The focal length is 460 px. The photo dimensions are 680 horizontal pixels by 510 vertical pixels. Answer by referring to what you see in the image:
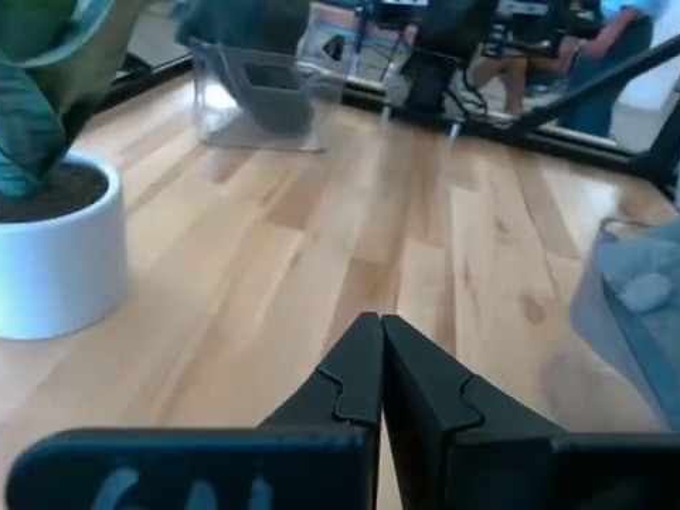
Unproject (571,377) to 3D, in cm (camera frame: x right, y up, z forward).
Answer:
(15.6, -8.3, 30.5)

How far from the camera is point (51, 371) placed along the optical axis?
0.790 feet

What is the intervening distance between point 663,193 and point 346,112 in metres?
0.45

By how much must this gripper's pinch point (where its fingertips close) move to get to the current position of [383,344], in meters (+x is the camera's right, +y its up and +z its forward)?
(-0.003, 0.003, -0.022)

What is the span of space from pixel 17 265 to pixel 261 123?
1.081 feet

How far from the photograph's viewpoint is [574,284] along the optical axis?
0.40 metres

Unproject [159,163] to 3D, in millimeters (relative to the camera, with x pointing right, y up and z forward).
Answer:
(-169, 86, 432)

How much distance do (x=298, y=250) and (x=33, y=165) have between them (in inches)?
7.25

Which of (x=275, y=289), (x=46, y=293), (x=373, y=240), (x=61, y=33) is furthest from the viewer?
(x=373, y=240)

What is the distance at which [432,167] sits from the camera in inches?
21.21

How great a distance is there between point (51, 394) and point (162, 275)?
104mm

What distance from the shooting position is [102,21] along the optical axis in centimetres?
19.5

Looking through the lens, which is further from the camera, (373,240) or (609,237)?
(373,240)

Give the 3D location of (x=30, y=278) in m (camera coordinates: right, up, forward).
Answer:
(-0.161, -0.012, 0.239)

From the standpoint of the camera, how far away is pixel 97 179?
274 millimetres

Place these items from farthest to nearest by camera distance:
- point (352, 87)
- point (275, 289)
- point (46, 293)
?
1. point (352, 87)
2. point (275, 289)
3. point (46, 293)

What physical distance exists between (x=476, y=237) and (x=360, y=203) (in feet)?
0.38

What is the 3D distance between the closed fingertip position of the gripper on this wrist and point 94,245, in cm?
20.9

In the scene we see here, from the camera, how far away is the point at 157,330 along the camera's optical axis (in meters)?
0.28

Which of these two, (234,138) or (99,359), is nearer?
(99,359)

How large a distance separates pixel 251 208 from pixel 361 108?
1.091 ft

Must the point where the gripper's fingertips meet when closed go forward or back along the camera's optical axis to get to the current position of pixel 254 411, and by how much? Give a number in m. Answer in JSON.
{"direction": "forward", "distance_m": 0.134}

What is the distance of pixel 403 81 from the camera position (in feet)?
2.27

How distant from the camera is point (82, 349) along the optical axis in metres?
0.26

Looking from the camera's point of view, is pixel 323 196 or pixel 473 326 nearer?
pixel 473 326

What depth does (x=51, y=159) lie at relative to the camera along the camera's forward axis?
0.786ft

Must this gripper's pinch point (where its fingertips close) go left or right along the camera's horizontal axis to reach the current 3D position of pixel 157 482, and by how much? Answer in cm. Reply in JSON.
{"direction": "left", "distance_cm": 2.6}
